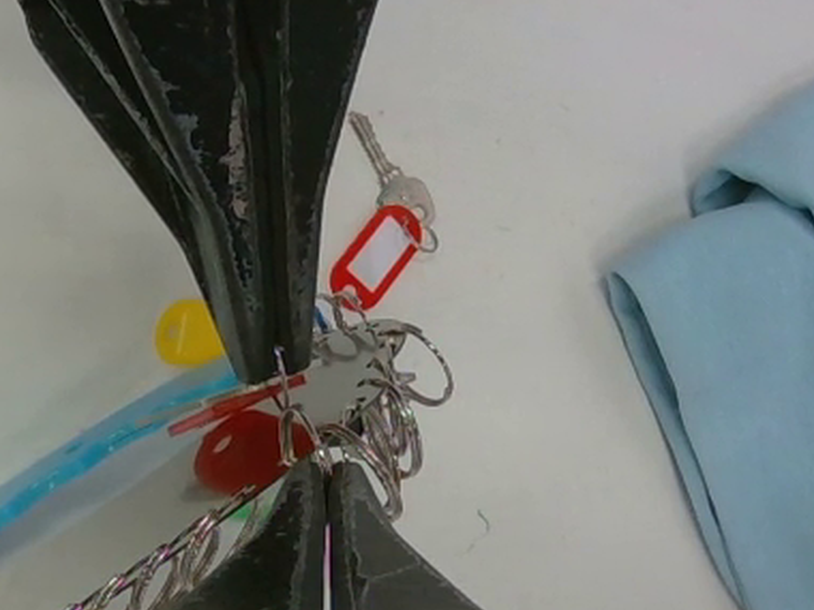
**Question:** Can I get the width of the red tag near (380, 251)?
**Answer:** Roughly 2 centimetres

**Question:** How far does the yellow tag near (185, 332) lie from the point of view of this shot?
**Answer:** Roughly 28 centimetres

